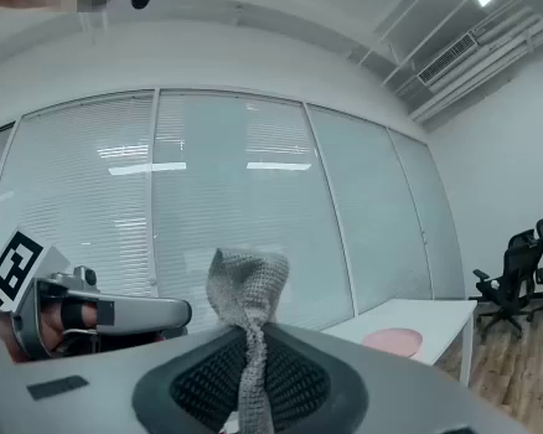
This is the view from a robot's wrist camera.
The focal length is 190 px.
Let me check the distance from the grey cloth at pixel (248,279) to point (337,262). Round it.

About 43 inches apart.

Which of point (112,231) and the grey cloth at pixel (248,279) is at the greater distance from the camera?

It's point (112,231).

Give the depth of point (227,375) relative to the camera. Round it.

The depth is 3 inches.

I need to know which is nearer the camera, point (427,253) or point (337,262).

Point (337,262) is nearer.

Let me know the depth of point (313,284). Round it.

About 39 inches.

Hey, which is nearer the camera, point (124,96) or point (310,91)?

Point (124,96) is closer to the camera.

